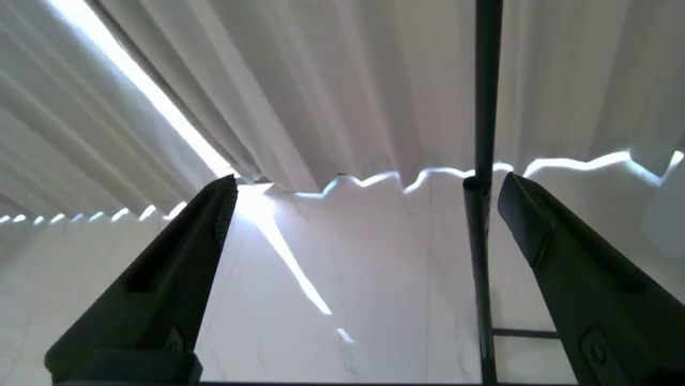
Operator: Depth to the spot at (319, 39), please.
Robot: 103.1 centimetres.
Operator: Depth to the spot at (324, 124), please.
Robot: 130.2 centimetres.
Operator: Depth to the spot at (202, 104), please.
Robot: 127.2 centimetres.
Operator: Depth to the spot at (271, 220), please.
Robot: 153.3 centimetres.
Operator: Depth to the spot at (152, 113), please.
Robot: 133.3 centimetres.
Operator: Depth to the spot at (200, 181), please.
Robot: 154.0 centimetres.
